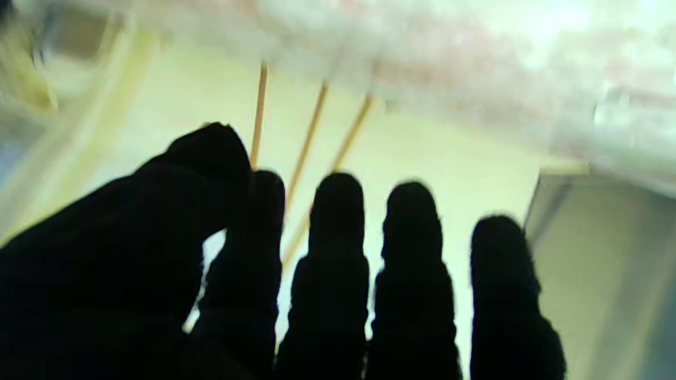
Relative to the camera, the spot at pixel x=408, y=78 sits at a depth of 47 centimeters.
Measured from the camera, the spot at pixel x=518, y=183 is 56 centimeters away.
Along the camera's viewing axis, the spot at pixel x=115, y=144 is 61 centimeters out.
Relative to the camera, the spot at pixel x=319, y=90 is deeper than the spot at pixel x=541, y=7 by 37 centimeters.
